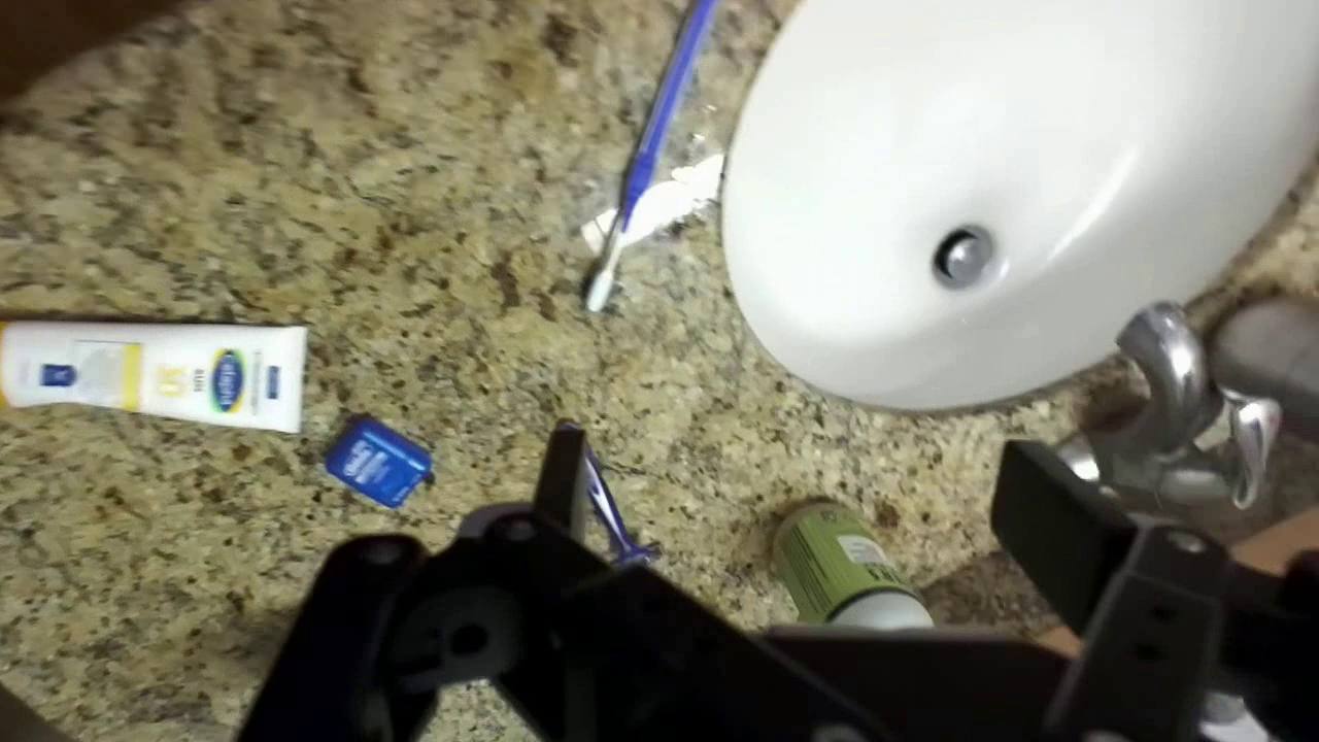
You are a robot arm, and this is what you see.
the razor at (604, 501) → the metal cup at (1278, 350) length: 444 mm.
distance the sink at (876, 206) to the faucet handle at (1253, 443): 246 mm.
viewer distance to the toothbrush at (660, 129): 411 mm.
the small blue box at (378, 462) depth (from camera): 452 mm.
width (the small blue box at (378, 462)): 54 mm.
